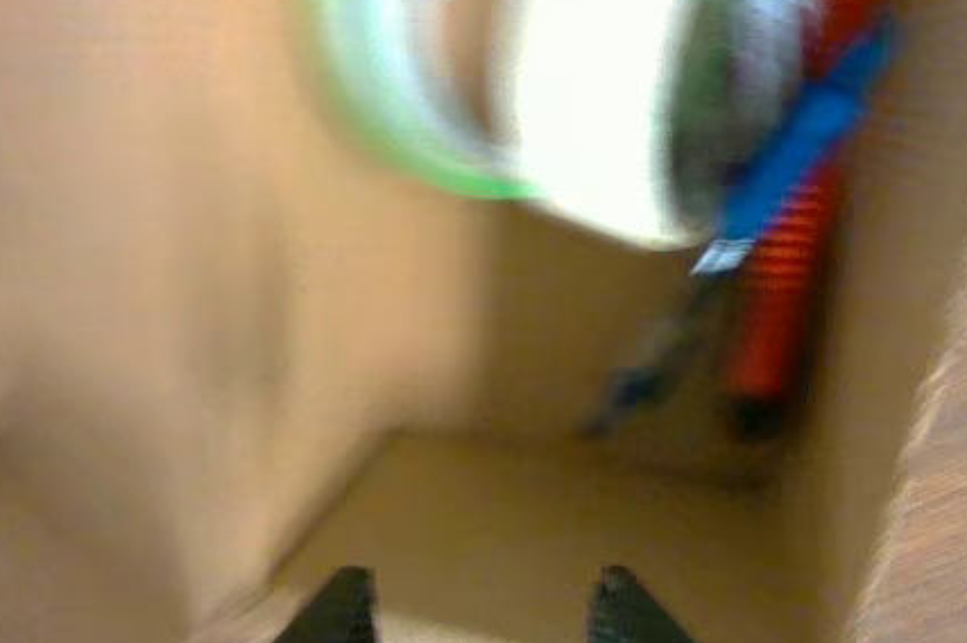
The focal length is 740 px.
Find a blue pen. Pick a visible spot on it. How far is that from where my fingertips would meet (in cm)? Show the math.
Where the fingertips would meet: at (486, 601), depth: about 9.5 cm
Blue pen: at (832, 105), depth: about 18.2 cm
Forward = object depth - fingertip depth = 18.2 - 9.5 = 8.7 cm
Right of the fingertips: about 8.5 cm
Down from the fingertips: about -9.2 cm
Total distance = sqrt(forward^2 + right^2 + down^2) = sqrt(8.7^2 + 8.5^2 + (-9.2)^2) = 15.3 cm
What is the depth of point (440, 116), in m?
0.202
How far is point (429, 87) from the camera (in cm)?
21.8
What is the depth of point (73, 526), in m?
0.202
